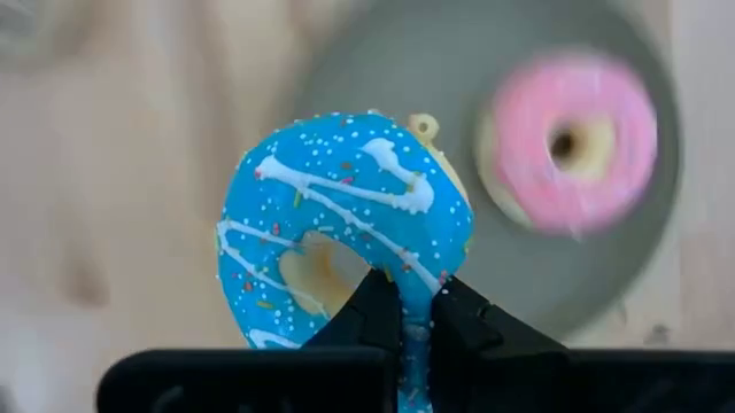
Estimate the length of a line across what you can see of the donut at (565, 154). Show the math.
Real size ~ 9.2 cm
Edge pixels: (476, 143), (656, 143)
Apparent size = 656 - 476 = 180 px
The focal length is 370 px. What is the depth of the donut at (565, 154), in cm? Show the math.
Distance = focal length * real size / apparent size = 370 * 9.2 / 180 = 18.9 cm
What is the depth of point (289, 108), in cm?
20.1
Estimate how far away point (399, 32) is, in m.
0.193
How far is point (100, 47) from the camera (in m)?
0.194
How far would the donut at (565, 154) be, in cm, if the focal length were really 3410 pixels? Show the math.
Distance = focal length * real size / apparent size = 3410 * 9.2 / 180 = 174.3 cm
